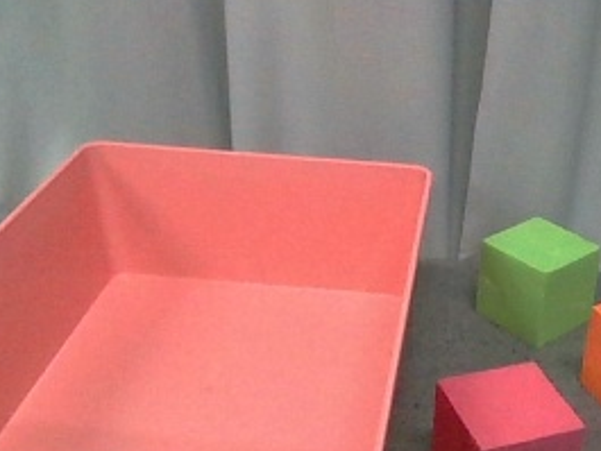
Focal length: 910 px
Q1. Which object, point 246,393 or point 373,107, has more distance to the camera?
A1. point 373,107

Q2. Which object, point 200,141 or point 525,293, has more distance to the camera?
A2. point 200,141

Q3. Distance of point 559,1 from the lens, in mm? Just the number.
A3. 628

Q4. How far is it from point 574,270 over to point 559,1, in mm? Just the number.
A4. 186

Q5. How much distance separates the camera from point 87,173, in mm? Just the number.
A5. 672

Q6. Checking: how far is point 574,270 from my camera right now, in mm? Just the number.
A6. 612

